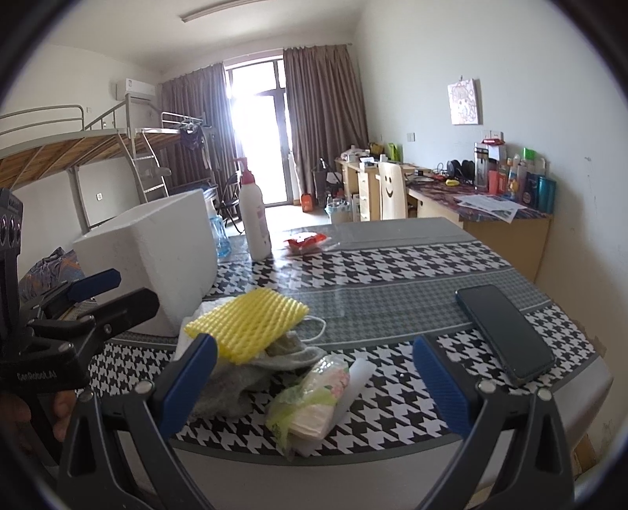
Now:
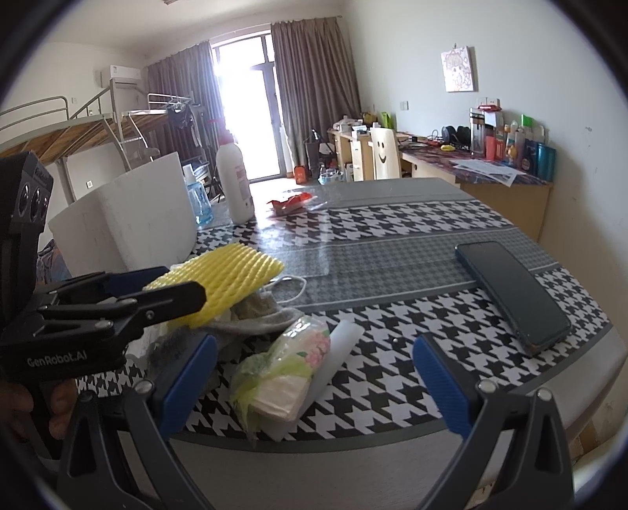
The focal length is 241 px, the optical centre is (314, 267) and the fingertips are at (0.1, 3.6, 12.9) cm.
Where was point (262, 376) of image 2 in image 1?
[297, 404]
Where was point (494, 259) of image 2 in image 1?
[489, 302]
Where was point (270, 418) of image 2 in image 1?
[304, 438]
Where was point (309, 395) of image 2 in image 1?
[332, 419]
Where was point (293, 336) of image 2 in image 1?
[320, 372]
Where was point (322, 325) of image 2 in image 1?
[343, 363]
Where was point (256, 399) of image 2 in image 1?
[294, 423]
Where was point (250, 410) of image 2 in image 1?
[289, 432]
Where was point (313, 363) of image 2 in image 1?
[336, 394]
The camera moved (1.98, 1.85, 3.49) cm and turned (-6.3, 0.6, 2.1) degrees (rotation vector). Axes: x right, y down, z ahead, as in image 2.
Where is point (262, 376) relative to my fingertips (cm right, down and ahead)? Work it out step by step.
In image 1: (297, 404)
Lens distortion: too large to triangulate
Estimated depth ~ 12.7 cm
Right of the camera ~ -3.0 cm
Down from the camera ~ 6.3 cm
Offset = (right, down, depth) - fingertips = (-3.0, 6.3, 12.7) - (0.1, 3.6, 12.9) = (-3.1, 2.7, -0.2) cm
Would the fingertips close on that exact spot? no
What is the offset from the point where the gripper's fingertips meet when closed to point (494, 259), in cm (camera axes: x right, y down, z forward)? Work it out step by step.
In image 1: (489, 302)
Lens distortion: too large to triangulate
Estimated depth ~ 21.4 cm
Right of the camera ~ 20.1 cm
Down from the camera ~ -0.8 cm
Offset = (right, down, depth) - fingertips = (20.1, -0.8, 21.4) - (0.1, 3.6, 12.9) = (20.0, -4.4, 8.5) cm
Would the fingertips close on that exact spot? no
